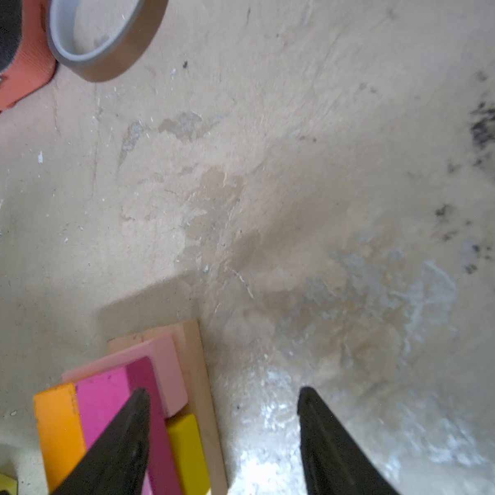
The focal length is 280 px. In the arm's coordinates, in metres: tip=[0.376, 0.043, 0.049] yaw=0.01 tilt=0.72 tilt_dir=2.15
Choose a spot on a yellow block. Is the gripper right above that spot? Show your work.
Yellow block: pixel (182, 427)
Going straight down, the gripper lands at: (254, 372)
Error right in the picture ≈ -0.024 m
Error up in the picture ≈ -0.017 m
Picture right, in the arm's axes = (cos(yaw), sin(yaw)) = (cos(0.01), sin(0.01)) = (1.000, 0.010)
Picture up, in the arm's axes = (-sin(yaw), cos(yaw)) = (-0.010, 1.000)
Move = error right × picture right + error up × picture up = -0.024 × (1.000, 0.010) + (-0.017) × (-0.010, 1.000) = (-0.024, -0.017) m
Target = tip + move = (0.376, 0.043) + (-0.024, -0.017) = (0.352, 0.026) m
Length of the move = √((-0.024)² + (-0.017)²) = 0.029 m
Lined up (within 0.02 m)? 0.029 ≥ 0.02, so no
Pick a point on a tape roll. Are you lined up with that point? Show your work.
Tape roll: pixel (100, 64)
Going straight down, the gripper lands at: (254, 372)
Error right in the picture ≈ -0.089 m
Error up in the picture ≈ 0.163 m
Picture right, in the arm's axes = (cos(yaw), sin(yaw)) = (cos(0.01), sin(0.01)) = (1.000, 0.010)
Picture up, in the arm's axes = (-sin(yaw), cos(yaw)) = (-0.010, 1.000)
Move = error right × picture right + error up × picture up = -0.089 × (1.000, 0.010) + 0.163 × (-0.010, 1.000) = (-0.091, 0.162) m
Target = tip + move = (0.376, 0.043) + (-0.091, 0.162) = (0.285, 0.205) m
Length of the move = √((-0.091)² + 0.162²) = 0.186 m
Lined up (within 0.02 m)? 0.186 ≥ 0.02, so no
